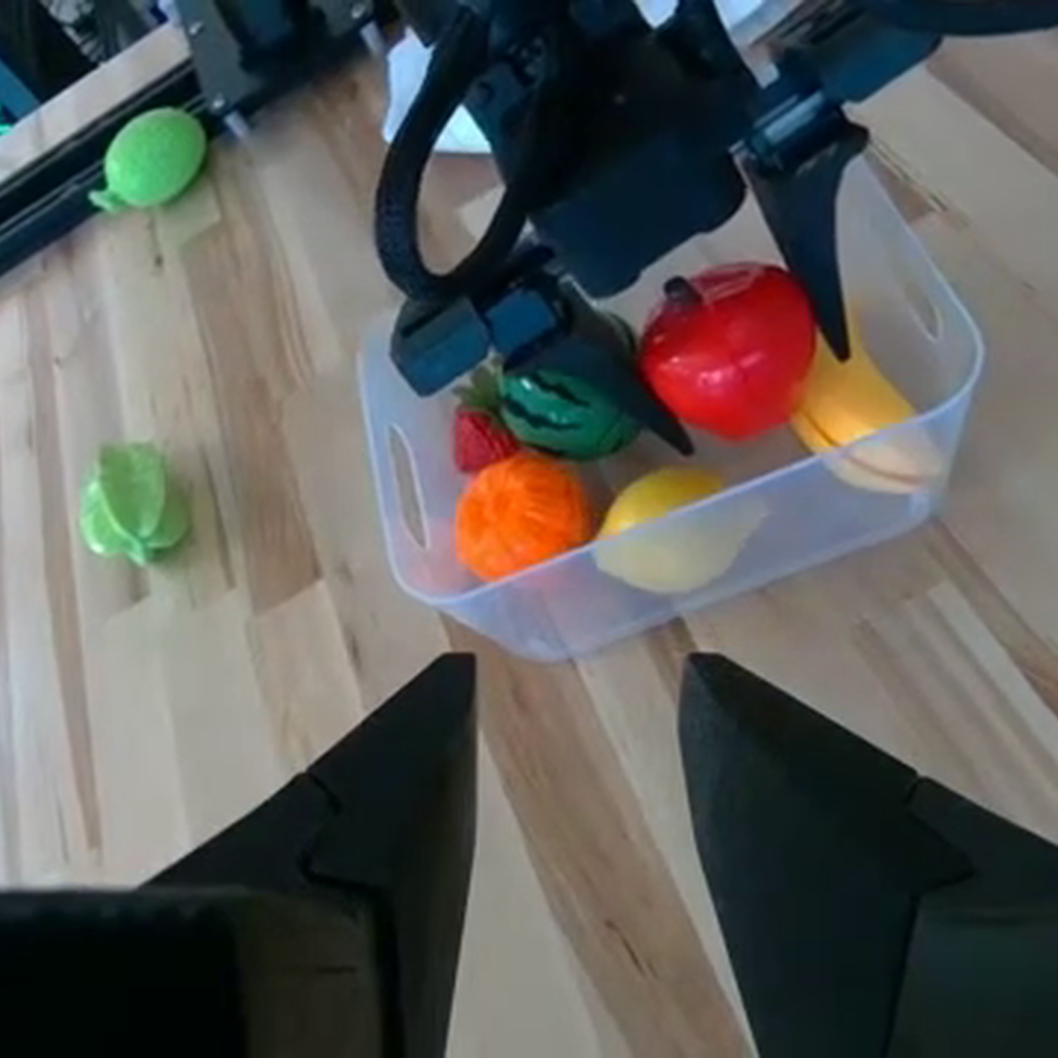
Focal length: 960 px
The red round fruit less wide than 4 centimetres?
no
